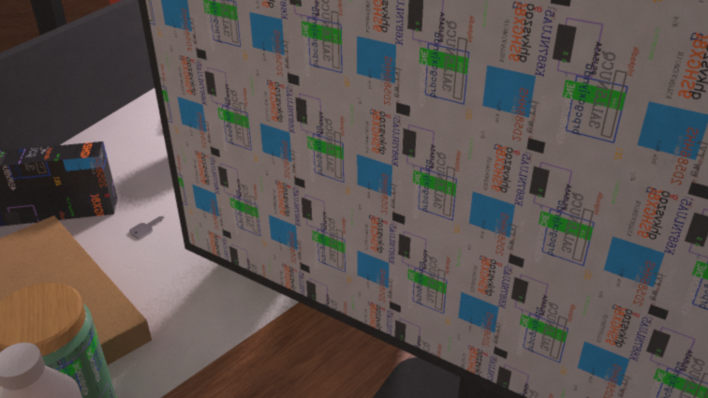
<question>How much distance separates the camera from point (636, 41) in inches?</question>
<answer>About 12.2 inches</answer>
<question>Estimate the distance that separates the jar seen at (56, 340) and the key seen at (144, 228). Report lengths in inches.</question>
<answer>About 12.9 inches</answer>
<question>Work out how much farther the jar seen at (56, 340) lies from the camera than point (610, 311) does. Report lengths in inches.</question>
<answer>About 4.2 inches</answer>
<question>distance from camera to the key seen at (144, 228) in inches?</question>
<answer>About 32.3 inches</answer>
<question>Determine whether point (651, 202) is positioned at a distance of less than 10 inches from the camera.</question>
<answer>No</answer>
<question>What's the 3D distance point (206, 38) to the box seen at (33, 184) in inches?</question>
<answer>About 18.0 inches</answer>
